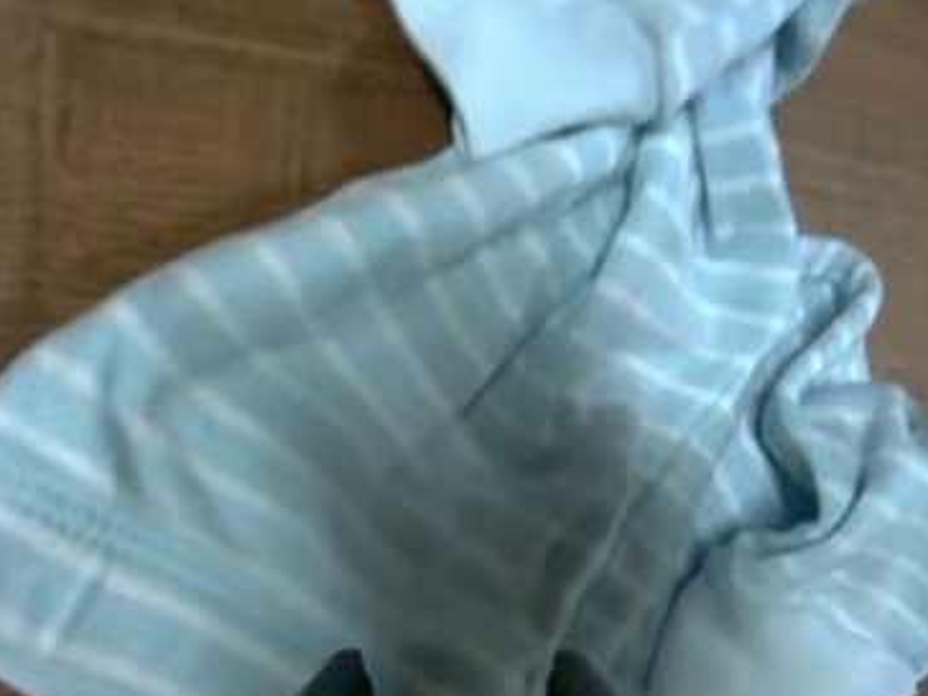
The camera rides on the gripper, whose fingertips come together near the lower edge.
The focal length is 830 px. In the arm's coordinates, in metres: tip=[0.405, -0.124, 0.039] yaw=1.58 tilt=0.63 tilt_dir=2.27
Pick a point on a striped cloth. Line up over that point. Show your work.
Striped cloth: pixel (472, 429)
Going straight down, the gripper lands at: (314, 579)
Error right in the image: about 0.030 m
Error up in the image: about 0.024 m
Image right, in the arm's axes = (cos(yaw), sin(yaw)) = (cos(1.58), sin(1.58)) = (-0.009, 1.000)
Image up, in the arm's axes = (-sin(yaw), cos(yaw)) = (-1.000, -0.009)
Move = error right * image right + error up * image up = 0.030 * (-0.009, 1.000) + 0.024 * (-1.000, -0.009) = (-0.024, 0.030) m
New position = tip + move = (0.405, -0.124) + (-0.024, 0.030) = (0.381, -0.094) m
Length of the move = sqrt((-0.024)^2 + 0.030^2) = 0.038 m
Lined up before moving (within 0.02 m)? 0.038 >= 0.02, so no
